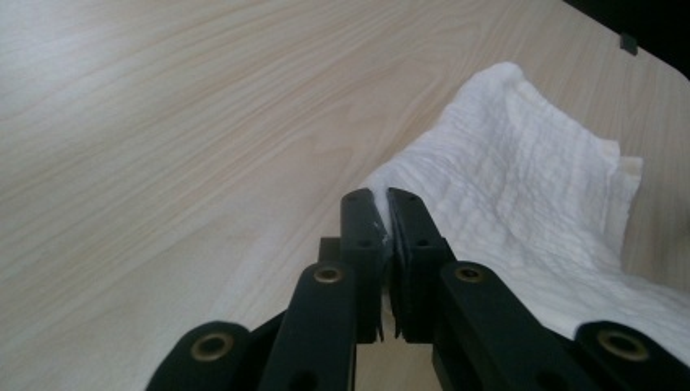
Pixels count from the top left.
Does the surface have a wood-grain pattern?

Yes, the surface has a pale wood-grain pattern.

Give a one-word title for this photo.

Gripping

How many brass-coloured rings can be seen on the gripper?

There are four brass-coloured rings on the gripper.

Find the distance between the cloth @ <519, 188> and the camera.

222 mm

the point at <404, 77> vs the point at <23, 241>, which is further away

the point at <404, 77>

